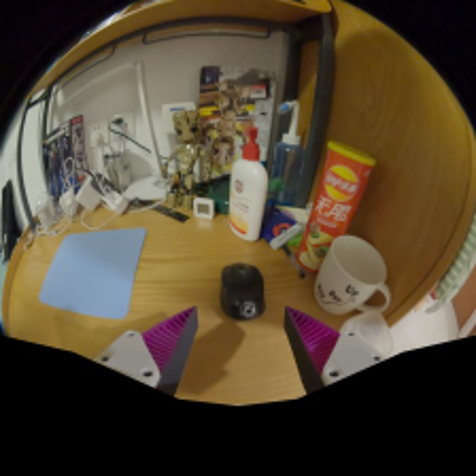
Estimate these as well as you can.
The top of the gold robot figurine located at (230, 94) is 30.3 cm above the tabletop.
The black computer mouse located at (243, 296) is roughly 5.2 cm across.
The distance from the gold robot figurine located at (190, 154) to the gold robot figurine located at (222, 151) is 9.7 cm.
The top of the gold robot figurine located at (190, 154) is 21.9 cm above the tabletop.
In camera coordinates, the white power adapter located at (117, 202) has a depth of 37.9 cm.
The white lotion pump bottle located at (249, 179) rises 17.1 cm from the tabletop.
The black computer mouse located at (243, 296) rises 3.8 cm from the tabletop.
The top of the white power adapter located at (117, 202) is 5.2 cm above the tabletop.
